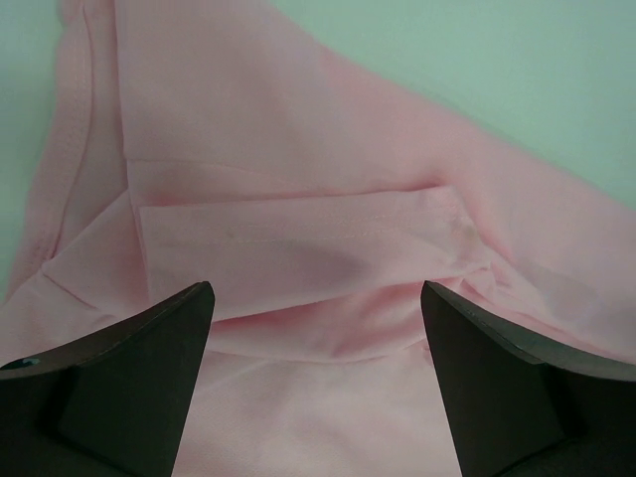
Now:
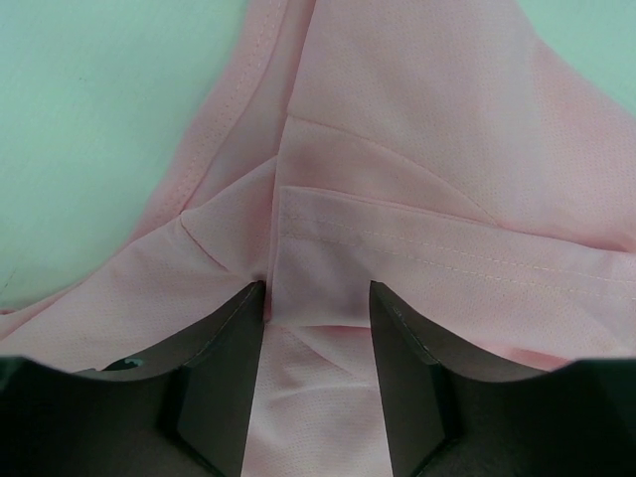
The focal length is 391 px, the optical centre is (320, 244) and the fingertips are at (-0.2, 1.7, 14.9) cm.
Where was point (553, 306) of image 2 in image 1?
[398, 244]
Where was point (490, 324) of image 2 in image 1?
[357, 274]
